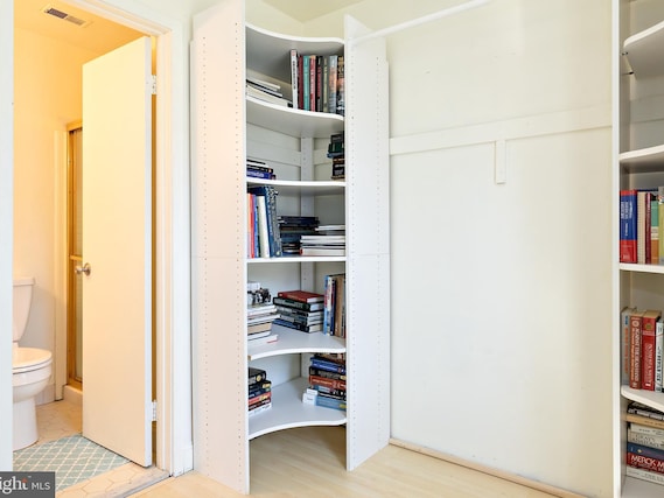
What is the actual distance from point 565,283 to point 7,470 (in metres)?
2.18

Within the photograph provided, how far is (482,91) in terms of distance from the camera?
2024 mm

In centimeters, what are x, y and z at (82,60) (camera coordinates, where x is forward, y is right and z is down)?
(310, -169, -128)

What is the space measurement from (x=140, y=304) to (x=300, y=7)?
71.2 inches

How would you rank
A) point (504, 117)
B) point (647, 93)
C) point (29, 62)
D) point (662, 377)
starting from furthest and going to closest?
point (29, 62)
point (504, 117)
point (647, 93)
point (662, 377)

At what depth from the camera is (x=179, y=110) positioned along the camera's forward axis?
2.05m

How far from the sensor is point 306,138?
8.78 feet

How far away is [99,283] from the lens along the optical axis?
234 centimetres

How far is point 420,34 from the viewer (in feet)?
7.23

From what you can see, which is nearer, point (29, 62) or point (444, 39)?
point (444, 39)

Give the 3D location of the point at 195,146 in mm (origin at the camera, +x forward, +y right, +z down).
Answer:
(2068, -620, -468)

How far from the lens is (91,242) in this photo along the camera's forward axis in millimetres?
2386

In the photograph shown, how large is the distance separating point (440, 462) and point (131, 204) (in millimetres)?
1909

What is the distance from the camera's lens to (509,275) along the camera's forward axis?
6.43 feet

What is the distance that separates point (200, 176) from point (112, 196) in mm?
538

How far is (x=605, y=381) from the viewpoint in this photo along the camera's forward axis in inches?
68.6

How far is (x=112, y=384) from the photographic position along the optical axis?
2.27 meters

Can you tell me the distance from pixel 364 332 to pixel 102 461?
1.38 m

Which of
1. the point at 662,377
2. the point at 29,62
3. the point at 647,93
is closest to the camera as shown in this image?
the point at 662,377

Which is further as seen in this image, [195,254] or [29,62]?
[29,62]

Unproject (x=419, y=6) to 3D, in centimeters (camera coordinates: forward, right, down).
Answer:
(224, 44, -122)

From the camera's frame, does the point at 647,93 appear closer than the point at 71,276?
Yes

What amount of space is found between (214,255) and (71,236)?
1.62 meters
